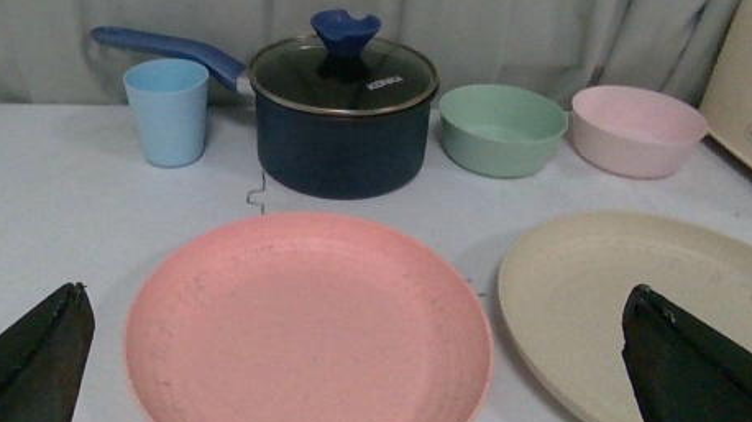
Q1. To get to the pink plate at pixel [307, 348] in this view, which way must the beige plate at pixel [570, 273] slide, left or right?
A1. left

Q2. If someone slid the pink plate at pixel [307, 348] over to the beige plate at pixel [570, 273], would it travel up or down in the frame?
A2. up

